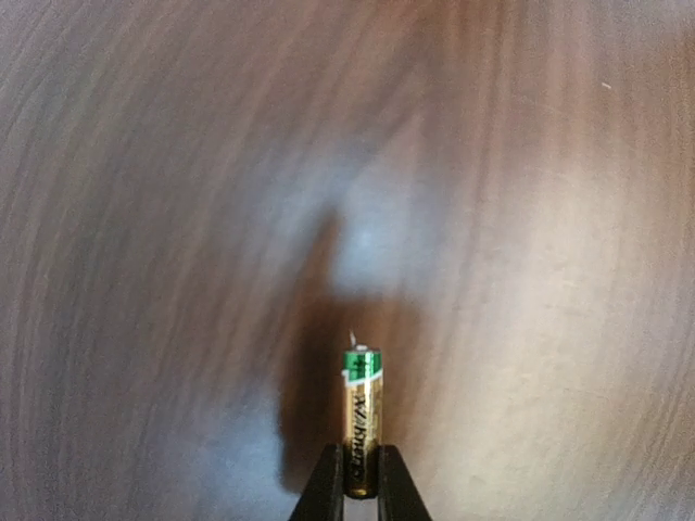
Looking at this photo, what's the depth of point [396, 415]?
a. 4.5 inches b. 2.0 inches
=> a
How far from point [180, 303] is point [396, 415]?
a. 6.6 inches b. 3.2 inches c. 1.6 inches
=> b
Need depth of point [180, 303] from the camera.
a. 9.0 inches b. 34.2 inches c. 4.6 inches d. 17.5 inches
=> c
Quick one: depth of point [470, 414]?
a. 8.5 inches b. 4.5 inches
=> b
